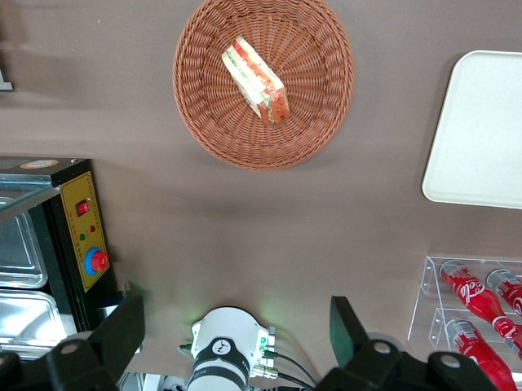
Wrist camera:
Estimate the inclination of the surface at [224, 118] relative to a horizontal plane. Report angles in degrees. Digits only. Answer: 3
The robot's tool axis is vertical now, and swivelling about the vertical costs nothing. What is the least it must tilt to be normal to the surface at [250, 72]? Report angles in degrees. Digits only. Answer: 45
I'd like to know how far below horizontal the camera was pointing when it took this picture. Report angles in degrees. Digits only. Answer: 68
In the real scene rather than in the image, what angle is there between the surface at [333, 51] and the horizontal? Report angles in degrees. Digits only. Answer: 58
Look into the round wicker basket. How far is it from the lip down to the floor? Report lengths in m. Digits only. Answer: 0.044
